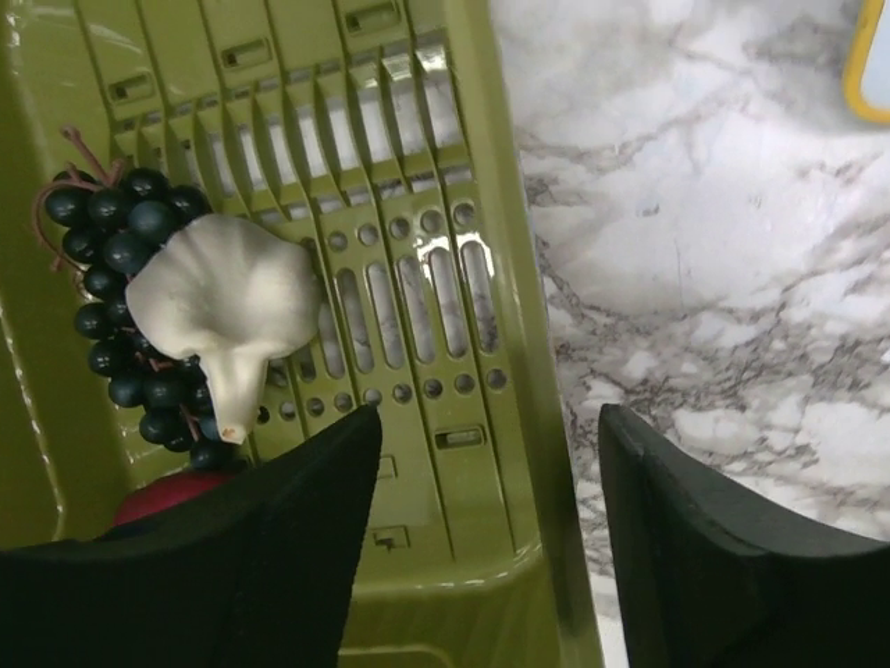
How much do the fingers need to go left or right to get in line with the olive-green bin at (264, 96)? 0.109 meters to the left.
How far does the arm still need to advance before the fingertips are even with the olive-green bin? 0.186 meters.
